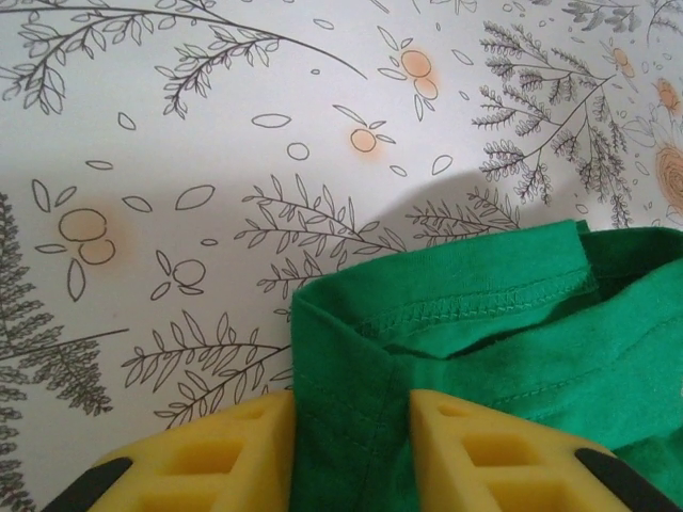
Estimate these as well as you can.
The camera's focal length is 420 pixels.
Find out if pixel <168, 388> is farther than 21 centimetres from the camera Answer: no
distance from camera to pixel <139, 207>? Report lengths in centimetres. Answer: 9.5 centimetres
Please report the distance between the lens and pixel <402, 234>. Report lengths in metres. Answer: 0.125 metres
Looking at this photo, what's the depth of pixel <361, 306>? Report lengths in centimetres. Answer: 9.7 centimetres
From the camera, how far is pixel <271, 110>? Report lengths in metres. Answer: 0.117 metres
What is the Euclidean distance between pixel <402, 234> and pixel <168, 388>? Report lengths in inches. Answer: 2.9 inches
